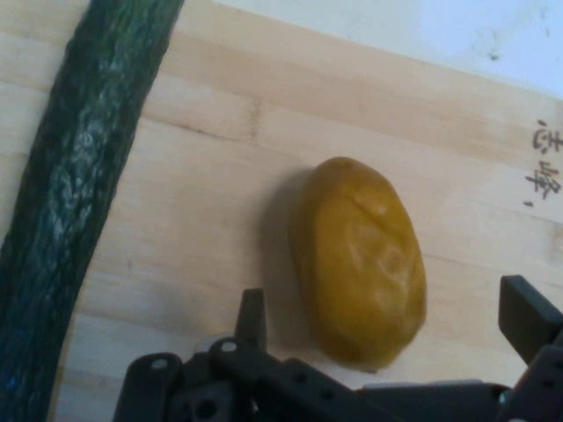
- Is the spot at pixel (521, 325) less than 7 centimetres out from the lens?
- no
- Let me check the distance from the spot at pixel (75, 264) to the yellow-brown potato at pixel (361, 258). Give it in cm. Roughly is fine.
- Roughly 11 centimetres in a straight line.
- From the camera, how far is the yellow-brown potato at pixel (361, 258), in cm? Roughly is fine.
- 19 centimetres from the camera.
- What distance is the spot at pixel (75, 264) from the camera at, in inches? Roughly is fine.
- About 8 inches.
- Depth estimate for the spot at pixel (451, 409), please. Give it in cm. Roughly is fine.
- That's 10 centimetres.
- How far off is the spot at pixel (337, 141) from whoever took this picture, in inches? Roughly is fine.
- Around 10 inches.
